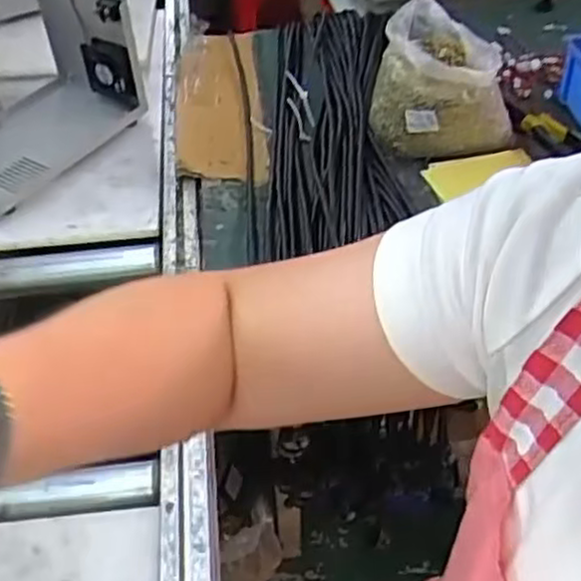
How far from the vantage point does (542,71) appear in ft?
3.60

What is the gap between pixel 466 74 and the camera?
880 mm

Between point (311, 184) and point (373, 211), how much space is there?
10.3 centimetres

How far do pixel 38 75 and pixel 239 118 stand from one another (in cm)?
35.5

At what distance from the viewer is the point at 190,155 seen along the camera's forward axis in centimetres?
96.1

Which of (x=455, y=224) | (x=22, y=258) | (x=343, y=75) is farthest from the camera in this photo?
(x=343, y=75)

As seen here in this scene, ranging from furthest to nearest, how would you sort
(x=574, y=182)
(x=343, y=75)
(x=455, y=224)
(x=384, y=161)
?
(x=343, y=75)
(x=384, y=161)
(x=455, y=224)
(x=574, y=182)

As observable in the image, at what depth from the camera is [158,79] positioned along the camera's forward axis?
3.665 ft

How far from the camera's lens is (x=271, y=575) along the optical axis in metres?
1.33

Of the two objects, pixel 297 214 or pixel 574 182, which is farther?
pixel 297 214

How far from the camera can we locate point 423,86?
0.89 metres

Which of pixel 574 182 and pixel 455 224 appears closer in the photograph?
pixel 574 182

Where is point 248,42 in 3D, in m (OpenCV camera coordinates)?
(-0.068, -0.403, 1.221)

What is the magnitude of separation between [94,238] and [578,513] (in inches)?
29.17

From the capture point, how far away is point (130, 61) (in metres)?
1.03

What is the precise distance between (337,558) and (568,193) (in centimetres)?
120.8

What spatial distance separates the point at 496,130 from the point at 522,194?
68.4 cm

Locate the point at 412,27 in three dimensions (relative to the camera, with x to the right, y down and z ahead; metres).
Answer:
(0.159, -0.344, 0.983)

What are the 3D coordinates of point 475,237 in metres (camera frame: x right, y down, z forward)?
(0.075, -0.021, 0.302)

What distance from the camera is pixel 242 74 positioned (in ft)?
3.75

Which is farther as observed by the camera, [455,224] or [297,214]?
[297,214]

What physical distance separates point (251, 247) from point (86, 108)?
363 mm

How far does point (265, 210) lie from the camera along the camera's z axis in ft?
3.01
